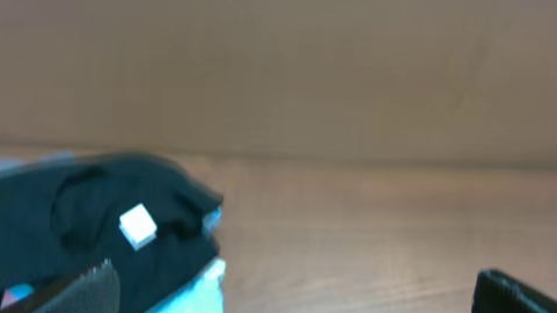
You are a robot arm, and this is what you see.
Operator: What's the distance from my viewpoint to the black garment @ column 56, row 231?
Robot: 36.7 centimetres
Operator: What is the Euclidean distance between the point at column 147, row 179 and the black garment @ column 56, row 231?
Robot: 11.6 centimetres
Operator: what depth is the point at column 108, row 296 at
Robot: 9.5 centimetres
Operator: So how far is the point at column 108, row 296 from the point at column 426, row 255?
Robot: 57.0 centimetres
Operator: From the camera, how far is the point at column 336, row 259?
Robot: 56.1 centimetres
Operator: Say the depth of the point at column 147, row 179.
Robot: 46.0 centimetres
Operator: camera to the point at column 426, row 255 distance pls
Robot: 57.9 centimetres
